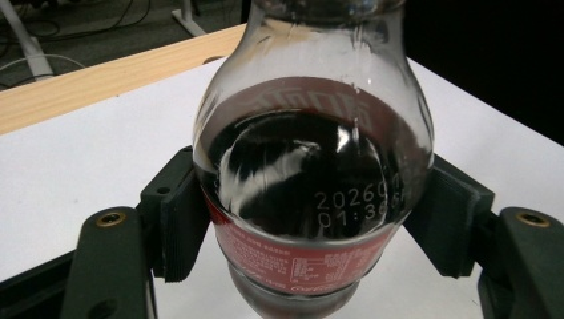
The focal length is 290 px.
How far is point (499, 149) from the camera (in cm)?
34.9
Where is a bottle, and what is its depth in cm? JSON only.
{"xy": [314, 125], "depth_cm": 6.6}
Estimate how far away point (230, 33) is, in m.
0.457
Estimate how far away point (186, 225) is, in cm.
8.1
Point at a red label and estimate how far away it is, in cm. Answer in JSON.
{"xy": [298, 270], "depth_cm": 7.5}
